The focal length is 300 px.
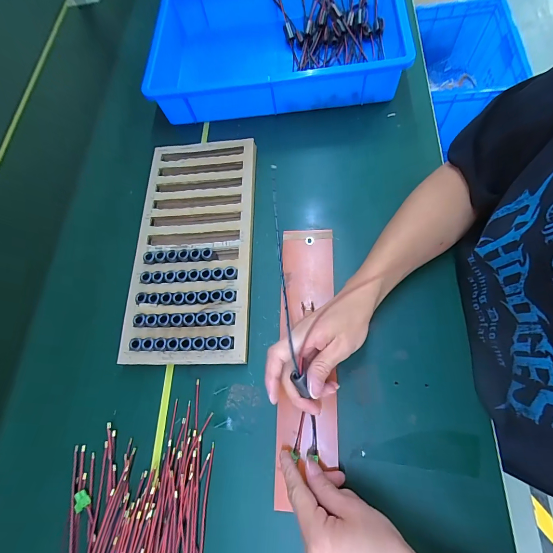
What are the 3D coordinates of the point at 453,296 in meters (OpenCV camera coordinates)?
(0.228, 0.026, 0.388)

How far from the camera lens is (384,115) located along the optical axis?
50.4 centimetres

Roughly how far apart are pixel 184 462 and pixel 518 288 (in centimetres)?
40.4

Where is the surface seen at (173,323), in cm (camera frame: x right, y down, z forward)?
(-13.8, 6.3, 40.1)

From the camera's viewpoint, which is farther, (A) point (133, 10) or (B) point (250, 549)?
(A) point (133, 10)

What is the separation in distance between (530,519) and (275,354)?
1.077 m

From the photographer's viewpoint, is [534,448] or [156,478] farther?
[156,478]

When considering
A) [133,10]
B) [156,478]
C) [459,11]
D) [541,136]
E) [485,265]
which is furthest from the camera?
[459,11]

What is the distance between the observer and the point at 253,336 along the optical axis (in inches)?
16.23

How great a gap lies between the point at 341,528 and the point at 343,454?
94 millimetres

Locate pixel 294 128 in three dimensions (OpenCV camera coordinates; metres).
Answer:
(0.031, -0.257, 0.521)

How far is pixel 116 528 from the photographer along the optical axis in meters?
0.344

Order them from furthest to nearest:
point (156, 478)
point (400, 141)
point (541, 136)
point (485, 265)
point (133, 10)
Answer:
point (133, 10) → point (400, 141) → point (156, 478) → point (485, 265) → point (541, 136)

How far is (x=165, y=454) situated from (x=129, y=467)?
0.050m

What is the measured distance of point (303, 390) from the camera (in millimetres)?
320

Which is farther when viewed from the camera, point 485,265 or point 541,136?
point 485,265

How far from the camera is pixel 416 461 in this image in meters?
0.337

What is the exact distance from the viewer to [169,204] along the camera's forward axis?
18.83 inches

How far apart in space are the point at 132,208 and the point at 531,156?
0.549 m

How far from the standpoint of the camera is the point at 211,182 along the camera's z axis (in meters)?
0.476

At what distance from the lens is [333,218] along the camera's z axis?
46.1 cm

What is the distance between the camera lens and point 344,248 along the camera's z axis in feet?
1.426

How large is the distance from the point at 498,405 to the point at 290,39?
2.167ft
